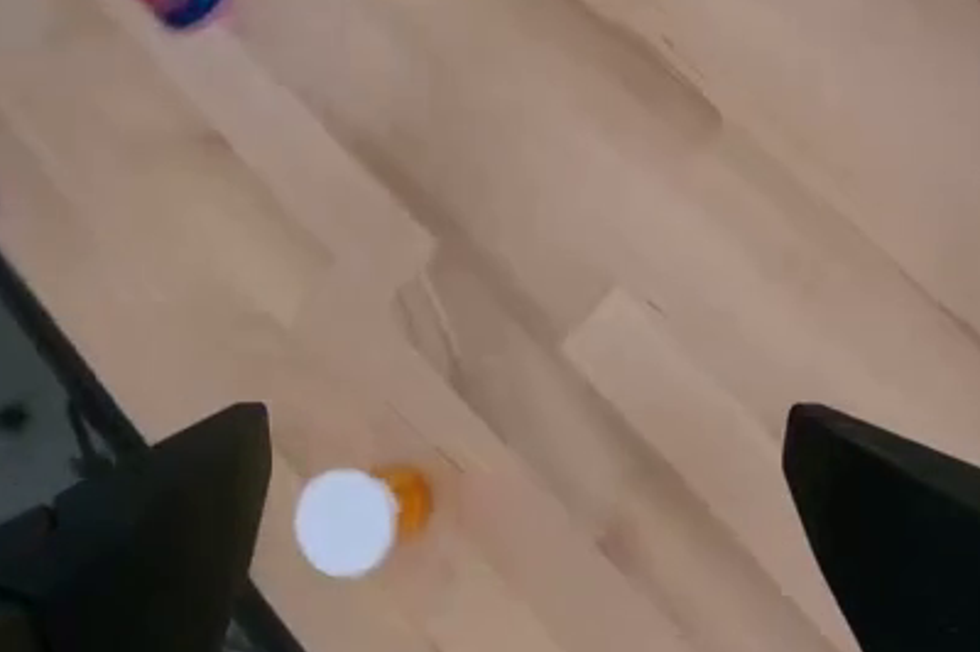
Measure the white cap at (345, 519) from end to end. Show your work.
Actual size ≈ 4.5 cm
Endpoints: (340, 577), (350, 469)
Size in the image = sqrt((350 - 340)^2 + (577 - 469)^2) = 108 px
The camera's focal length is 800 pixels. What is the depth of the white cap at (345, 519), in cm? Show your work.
Distance = focal length * actual size / size in the image = 800 * 4.5 / 108 = 33.3 cm
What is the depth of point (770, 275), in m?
0.36
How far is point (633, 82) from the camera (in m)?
0.39
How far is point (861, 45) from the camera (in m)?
0.36
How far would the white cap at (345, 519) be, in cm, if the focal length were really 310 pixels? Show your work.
Distance = focal length * actual size / size in the image = 310 * 4.5 / 108 = 12.9 cm
